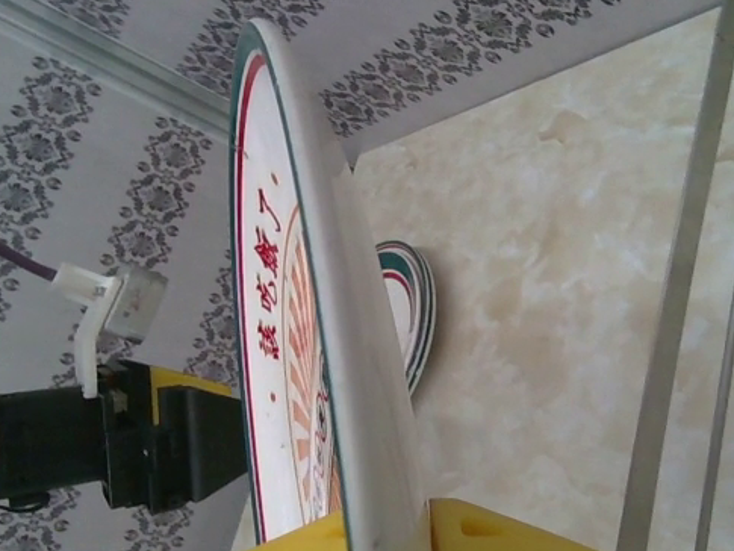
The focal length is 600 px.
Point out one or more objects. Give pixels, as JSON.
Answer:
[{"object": "held plate", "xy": [314, 388]}]

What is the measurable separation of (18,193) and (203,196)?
196 mm

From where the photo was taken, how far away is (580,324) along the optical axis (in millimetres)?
373

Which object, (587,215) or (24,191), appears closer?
(587,215)

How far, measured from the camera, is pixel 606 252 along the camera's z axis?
377mm

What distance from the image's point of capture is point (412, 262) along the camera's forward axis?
521 mm

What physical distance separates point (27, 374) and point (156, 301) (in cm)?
40.2

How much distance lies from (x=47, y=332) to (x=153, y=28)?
0.347 metres

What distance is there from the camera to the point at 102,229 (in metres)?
0.701

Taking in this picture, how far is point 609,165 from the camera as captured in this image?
15.82 inches

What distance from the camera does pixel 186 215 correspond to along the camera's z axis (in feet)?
2.456

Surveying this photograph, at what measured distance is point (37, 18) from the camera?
0.660m

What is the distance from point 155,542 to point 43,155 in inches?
18.29

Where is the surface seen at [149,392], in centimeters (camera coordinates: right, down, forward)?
(-12.4, 6.7, 34.3)

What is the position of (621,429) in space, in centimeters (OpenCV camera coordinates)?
(14.2, 8.6, 31.9)

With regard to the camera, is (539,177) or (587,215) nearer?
(587,215)

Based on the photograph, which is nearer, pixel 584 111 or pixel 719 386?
pixel 719 386

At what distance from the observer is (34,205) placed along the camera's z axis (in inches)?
26.35
